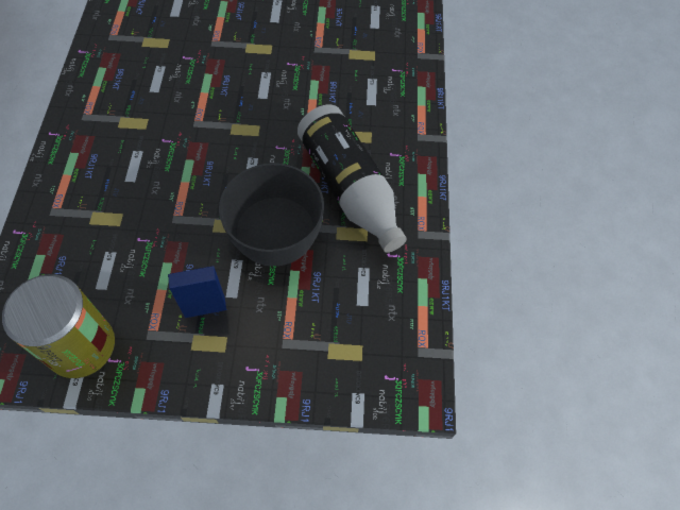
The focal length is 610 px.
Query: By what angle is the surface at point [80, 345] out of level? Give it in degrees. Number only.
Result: 90
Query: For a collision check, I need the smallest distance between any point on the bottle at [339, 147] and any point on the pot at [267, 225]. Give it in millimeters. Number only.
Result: 22
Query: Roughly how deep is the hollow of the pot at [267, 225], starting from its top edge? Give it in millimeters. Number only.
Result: 55
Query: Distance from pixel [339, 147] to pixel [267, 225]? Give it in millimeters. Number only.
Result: 130
